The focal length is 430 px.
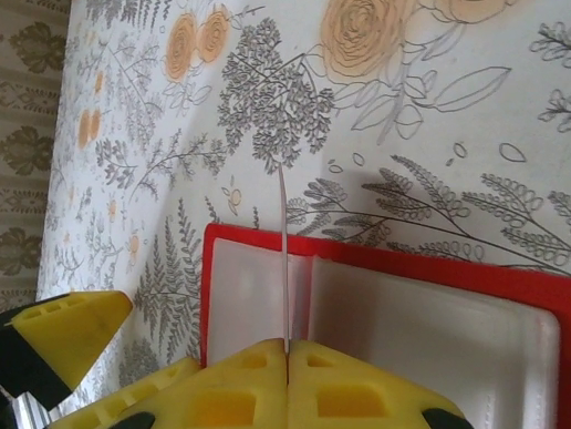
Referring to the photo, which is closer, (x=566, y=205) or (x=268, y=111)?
(x=566, y=205)

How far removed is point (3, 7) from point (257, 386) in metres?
0.664

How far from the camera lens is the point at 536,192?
96 millimetres

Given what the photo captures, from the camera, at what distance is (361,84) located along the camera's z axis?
0.138 m

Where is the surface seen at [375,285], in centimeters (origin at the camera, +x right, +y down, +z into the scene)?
(2.5, 2.0, 12.2)

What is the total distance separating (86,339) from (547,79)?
0.266m

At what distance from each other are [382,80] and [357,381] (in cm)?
9.3

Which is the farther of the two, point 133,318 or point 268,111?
point 133,318

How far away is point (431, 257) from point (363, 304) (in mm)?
25

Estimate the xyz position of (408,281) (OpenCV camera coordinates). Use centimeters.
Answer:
(3.2, 1.7, 11.5)

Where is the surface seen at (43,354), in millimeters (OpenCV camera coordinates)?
(-139, 80, 247)

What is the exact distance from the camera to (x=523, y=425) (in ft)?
0.293

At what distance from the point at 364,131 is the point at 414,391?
8.6 centimetres

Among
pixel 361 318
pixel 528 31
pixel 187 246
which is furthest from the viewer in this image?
pixel 187 246

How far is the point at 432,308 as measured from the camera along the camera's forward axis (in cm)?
10.8

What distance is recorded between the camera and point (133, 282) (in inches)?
11.22

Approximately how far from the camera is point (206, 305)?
196mm

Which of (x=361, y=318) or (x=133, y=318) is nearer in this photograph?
(x=361, y=318)

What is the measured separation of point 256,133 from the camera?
184 mm

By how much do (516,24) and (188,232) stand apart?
0.174 metres

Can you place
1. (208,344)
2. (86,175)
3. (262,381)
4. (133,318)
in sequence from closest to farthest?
(262,381)
(208,344)
(133,318)
(86,175)

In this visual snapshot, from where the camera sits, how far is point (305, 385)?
72 mm

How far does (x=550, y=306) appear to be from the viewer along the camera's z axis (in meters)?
0.090
